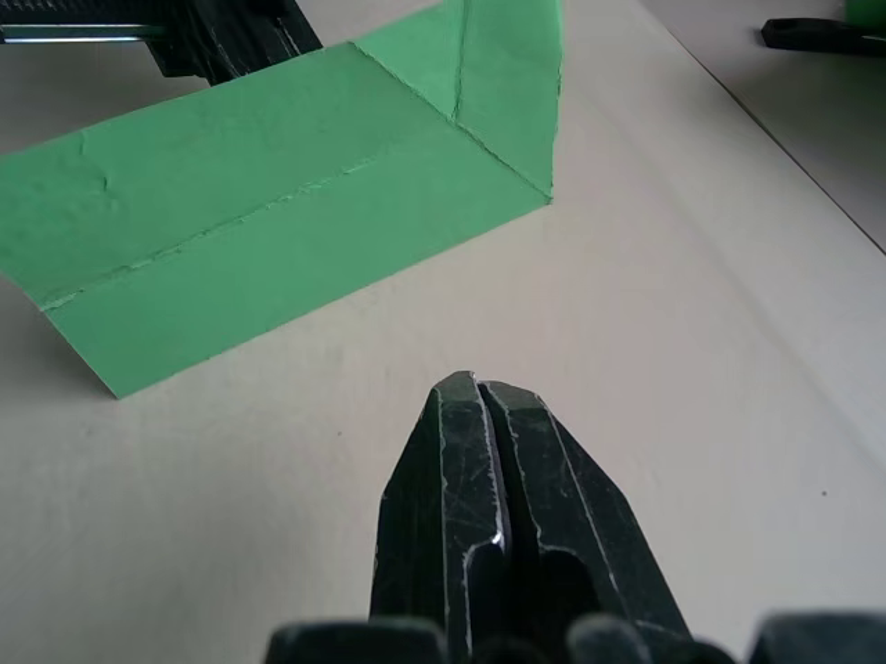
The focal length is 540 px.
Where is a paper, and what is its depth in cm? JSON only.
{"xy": [186, 224], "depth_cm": 12.3}
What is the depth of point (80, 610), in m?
0.115
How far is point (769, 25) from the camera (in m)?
0.237
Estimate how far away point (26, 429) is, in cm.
13.3
